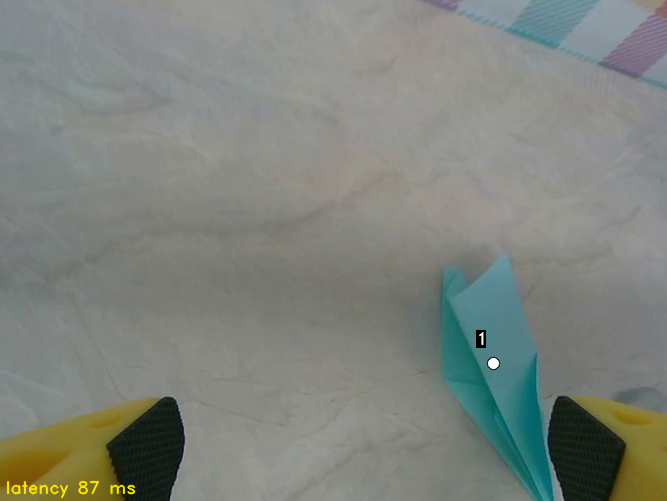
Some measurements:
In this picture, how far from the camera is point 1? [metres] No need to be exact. around 0.36 m
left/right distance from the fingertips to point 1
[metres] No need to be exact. right 0.11 m
